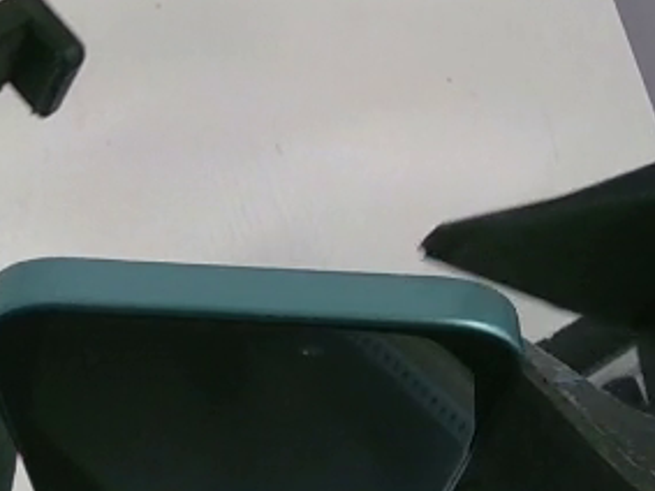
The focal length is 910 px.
<question>camera to pixel 153,123 distance pls
Roughly is fine.</question>
<answer>Looks like 46 centimeters.</answer>
<question>Could you estimate how far pixel 8,485 is from the camera? Roughly is fine.</question>
<answer>It's 13 centimeters away.</answer>
<question>Less than 10 centimeters from the camera: is that where pixel 586,306 is? Return a boolean.</question>
<answer>false</answer>
<question>At what distance from the camera does pixel 424,448 appear? Roughly is fine.</question>
<answer>Looks like 14 centimeters.</answer>
<question>what is distance between pixel 311,369 and pixel 153,123
Roughly is fine.</question>
<answer>That's roughly 36 centimeters.</answer>
<question>Measure the straight-line distance from pixel 8,485 to pixel 586,306. Roughly is fine.</question>
<answer>I'd say 21 centimeters.</answer>
<question>Please tell me the depth of pixel 126,390 as seen from the camera. Roughly is fine.</question>
<answer>About 13 centimeters.</answer>
<question>what is distance between pixel 126,390 and pixel 424,448
Roughly is fine.</question>
<answer>Estimated: 5 centimeters.</answer>
